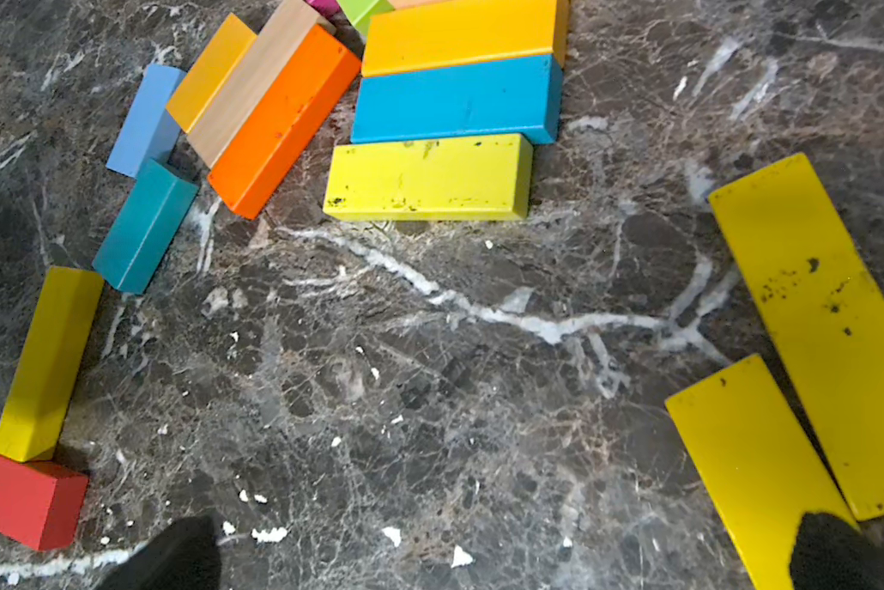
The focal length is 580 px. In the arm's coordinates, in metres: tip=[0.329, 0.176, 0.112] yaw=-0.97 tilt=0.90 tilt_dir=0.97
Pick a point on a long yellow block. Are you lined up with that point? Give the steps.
Long yellow block: pixel (880, 421)
Going straight down, the gripper lands at: (635, 497)
Error right in the image ≈ 0.068 m
Error up in the image ≈ 0.020 m
Image right, in the arm's axes = (cos(yaw), sin(yaw)) = (cos(-0.97), sin(-0.97)) = (0.565, -0.825)
Image up, in the arm's axes = (-sin(yaw), cos(yaw)) = (0.825, 0.565)
Move = error right * image right + error up * image up = 0.068 * (0.565, -0.825) + 0.020 * (0.825, 0.565) = (0.055, -0.045) m
Target = tip + move = (0.329, 0.176) + (0.055, -0.045) = (0.384, 0.131) m
Distance to move = sqrt(0.055^2 + (-0.045)^2) = 0.071 m
Lined up (within 0.02 m)? 0.071 >= 0.02, so no
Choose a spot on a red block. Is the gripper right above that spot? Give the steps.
Red block: pixel (27, 503)
Going straight down, the gripper lands at: (635, 497)
Error right in the image ≈ -0.282 m
Error up in the image ≈ -0.012 m
Image right, in the arm's axes = (cos(yaw), sin(yaw)) = (cos(-0.97), sin(-0.97)) = (0.565, -0.825)
Image up, in the arm's axes = (-sin(yaw), cos(yaw)) = (0.825, 0.565)
Move = error right * image right + error up * image up = -0.282 * (0.565, -0.825) + (-0.012) * (0.825, 0.565) = (-0.169, 0.226) m
Target = tip + move = (0.329, 0.176) + (-0.169, 0.226) = (0.160, 0.402) m
Distance to move = sqrt((-0.169)^2 + 0.226^2) = 0.282 m
Lined up (within 0.02 m)? 0.282 >= 0.02, so no
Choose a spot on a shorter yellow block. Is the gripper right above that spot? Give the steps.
Shorter yellow block: pixel (463, 178)
Going straight down, the gripper lands at: (635, 497)
Error right in the image ≈ -0.053 m
Error up in the image ≈ 0.103 m
Image right, in the arm's axes = (cos(yaw), sin(yaw)) = (cos(-0.97), sin(-0.97)) = (0.565, -0.825)
Image up, in the arm's axes = (-sin(yaw), cos(yaw)) = (0.825, 0.565)
Move = error right * image right + error up * image up = -0.053 * (0.565, -0.825) + 0.103 * (0.825, 0.565) = (0.055, 0.102) m
Target = tip + move = (0.329, 0.176) + (0.055, 0.102) = (0.384, 0.278) m
Distance to move = sqrt(0.055^2 + 0.102^2) = 0.116 m
Lined up (within 0.02 m)? 0.116 >= 0.02, so no
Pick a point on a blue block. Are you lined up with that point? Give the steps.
Blue block: pixel (485, 99)
Going straight down, the gripper lands at: (635, 497)
Error right in the image ≈ -0.043 m
Error up in the image ≈ 0.131 m
Image right, in the arm's axes = (cos(yaw), sin(yaw)) = (cos(-0.97), sin(-0.97)) = (0.565, -0.825)
Image up, in the arm's axes = (-sin(yaw), cos(yaw)) = (0.825, 0.565)
Move = error right * image right + error up * image up = -0.043 * (0.565, -0.825) + 0.131 * (0.825, 0.565) = (0.084, 0.109) m
Target = tip + move = (0.329, 0.176) + (0.084, 0.109) = (0.413, 0.285) m
Distance to move = sqrt(0.084^2 + 0.109^2) = 0.138 m
Lined up (within 0.02 m)? 0.138 >= 0.02, so no
